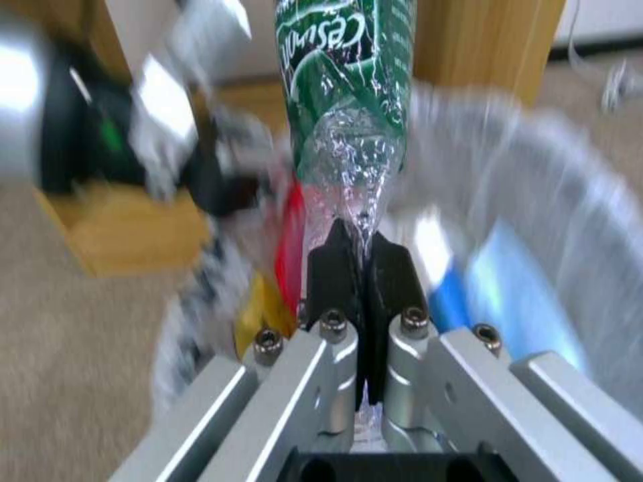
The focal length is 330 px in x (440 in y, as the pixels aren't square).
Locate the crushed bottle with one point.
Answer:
(345, 100)

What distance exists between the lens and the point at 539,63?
345mm

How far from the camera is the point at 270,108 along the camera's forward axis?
27.79 inches
